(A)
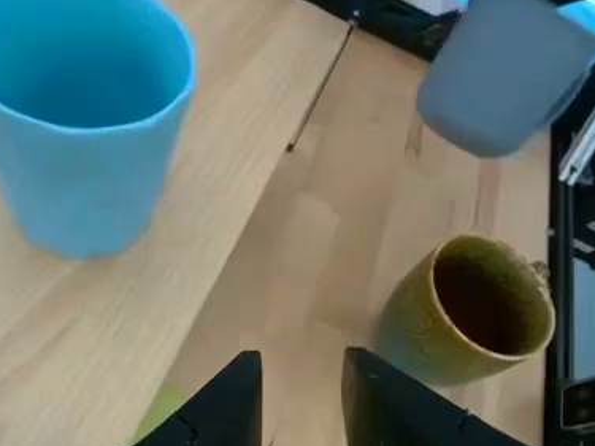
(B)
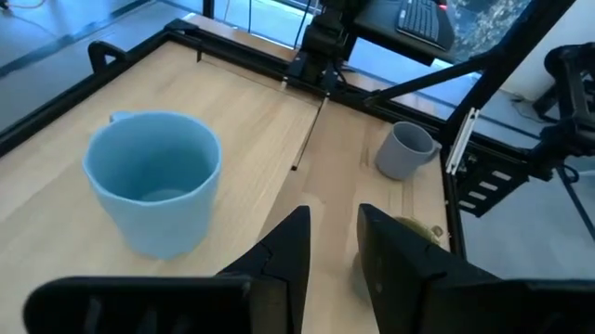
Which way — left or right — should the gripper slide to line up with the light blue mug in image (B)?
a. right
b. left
b

